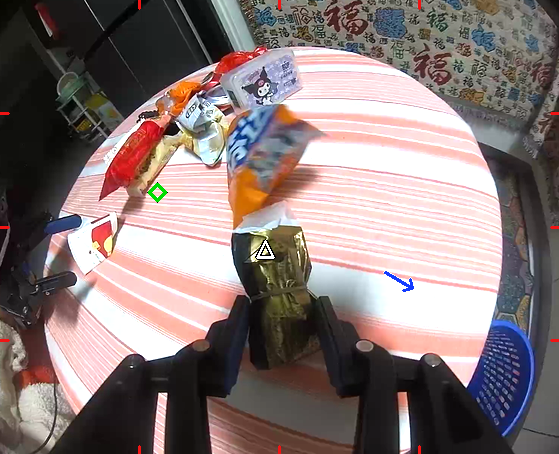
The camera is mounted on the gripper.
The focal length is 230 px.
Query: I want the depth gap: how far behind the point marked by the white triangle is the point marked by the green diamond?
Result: 4.5 inches
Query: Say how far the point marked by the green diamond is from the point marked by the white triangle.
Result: 6.9 inches
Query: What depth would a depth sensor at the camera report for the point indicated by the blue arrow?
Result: 4.6 inches
